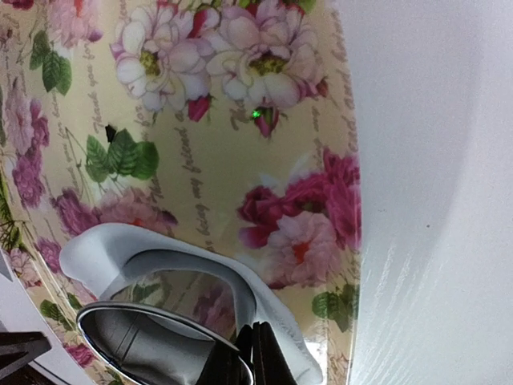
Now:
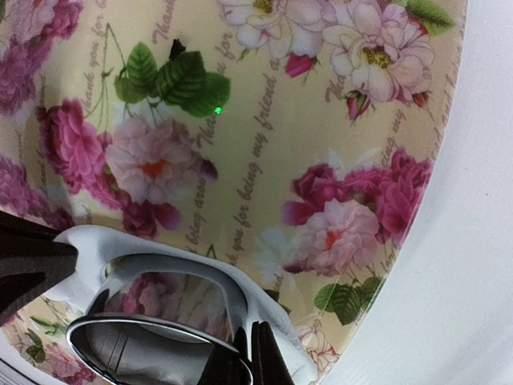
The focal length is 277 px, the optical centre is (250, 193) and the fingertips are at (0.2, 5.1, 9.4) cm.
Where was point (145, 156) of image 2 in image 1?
[125, 218]
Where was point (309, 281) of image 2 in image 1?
[297, 295]
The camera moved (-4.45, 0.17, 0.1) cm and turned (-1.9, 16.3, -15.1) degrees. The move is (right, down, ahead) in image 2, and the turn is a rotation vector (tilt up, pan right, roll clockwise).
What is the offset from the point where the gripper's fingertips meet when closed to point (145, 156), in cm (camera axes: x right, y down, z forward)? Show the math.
Same point in image 1: (125, 218)
Lens distortion: small
Corrected for the turn = (125, 218) rotated by (1.9, -16.3, 15.1) degrees = (12, 161)
Disparity in x = 12 - 145 = -133 px
Pixels from centre = 12 - 250 = -238 px
Depth = (focal length * move right - pixels from centre * move ahead) / disparity = (277 * (-4.45) - (-238) * 0.1) / (-133) = (-1232.65 - (-23.8)) / (-133) = -1208.85 / (-133) = 9.1 cm
Right of the camera: about -3.7 cm
Down from the camera: about -1.3 cm
From the fingertips = (right, down, depth) - fingertips = (-3.7, -1.3, 9.1) - (0.2, 5.1, 9.4) = (-3.9, -6.4, -0.3) cm
If I closed now, would that point be between the fingertips? no
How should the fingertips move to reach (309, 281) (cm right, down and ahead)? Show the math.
Same point in image 1: (297, 295)
Lens distortion: small
Corrected for the turn = (297, 295) rotated by (1.9, -16.3, 15.1) degrees = (192, 284)
Disparity in x = 192 - 309 = -117 px
Pixels from centre = 192 - 250 = -58 px
Depth = (focal length * move right - pixels from centre * move ahead) / disparity = (277 * (-4.45) - (-58) * 0.1) / (-117) = (-1232.65 - (-5.8)) / (-117) = -1226.85 / (-117) = 10.5 cm
Right of the camera: about 2.3 cm
Down from the camera: about 3.5 cm
From the fingertips = (right, down, depth) - fingertips = (2.3, 3.5, 10.5) - (0.2, 5.1, 9.4) = (2.1, -1.6, 1.1) cm
If I closed now, would that point be between the fingertips? no
